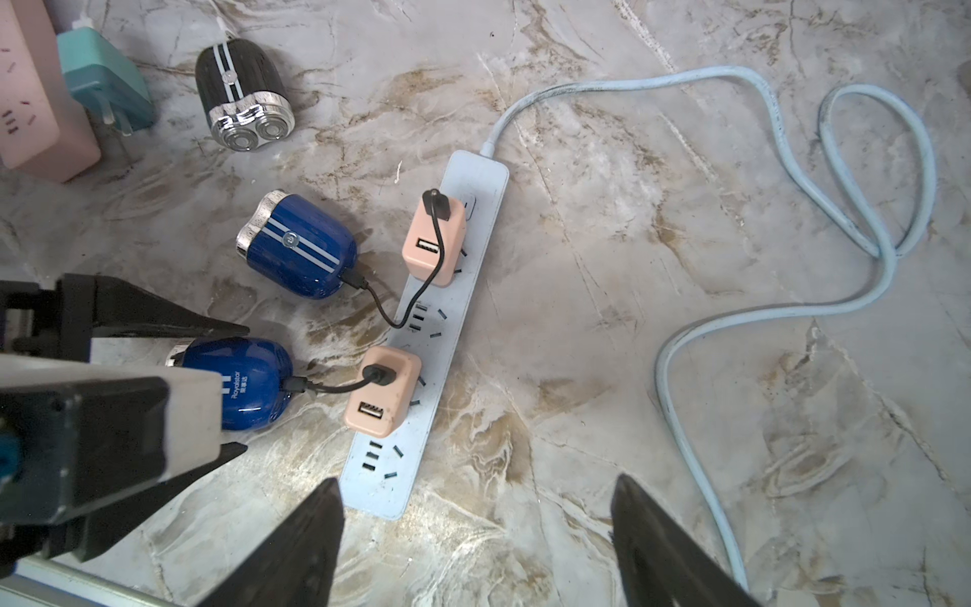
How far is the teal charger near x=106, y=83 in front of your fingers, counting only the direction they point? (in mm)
202 millimeters
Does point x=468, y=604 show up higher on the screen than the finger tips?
no
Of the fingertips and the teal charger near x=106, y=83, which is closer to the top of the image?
the teal charger near x=106, y=83
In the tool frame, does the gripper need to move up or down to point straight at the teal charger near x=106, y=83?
up
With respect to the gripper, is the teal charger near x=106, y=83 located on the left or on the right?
left
